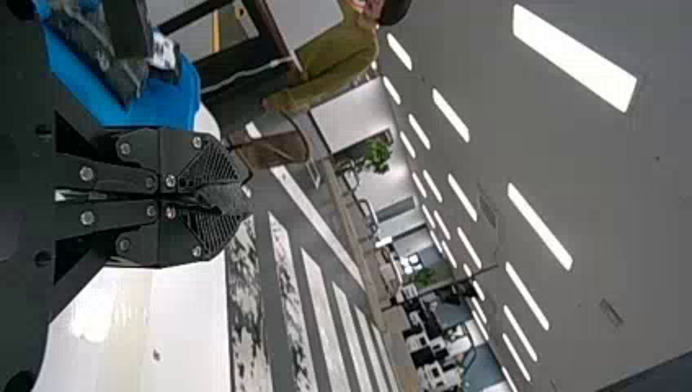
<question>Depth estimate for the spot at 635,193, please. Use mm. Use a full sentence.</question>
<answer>The range from the camera to the spot at 635,193 is 2546 millimeters.</answer>
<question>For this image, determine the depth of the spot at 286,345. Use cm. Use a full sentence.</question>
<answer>The spot at 286,345 lies at roughly 253.3 centimeters from the camera.</answer>
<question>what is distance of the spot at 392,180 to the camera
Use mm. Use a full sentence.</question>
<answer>Along the camera's viewing axis, the spot at 392,180 is 8022 millimeters out.</answer>
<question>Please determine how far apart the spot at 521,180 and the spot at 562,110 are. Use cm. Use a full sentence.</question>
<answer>The spot at 562,110 lies at a distance from the spot at 521,180 of about 147.0 centimeters.</answer>
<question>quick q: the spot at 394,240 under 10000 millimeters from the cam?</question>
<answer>yes</answer>
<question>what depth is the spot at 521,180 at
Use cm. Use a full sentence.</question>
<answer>Seen from the camera, the spot at 521,180 lies at a depth of 432.0 centimeters.</answer>
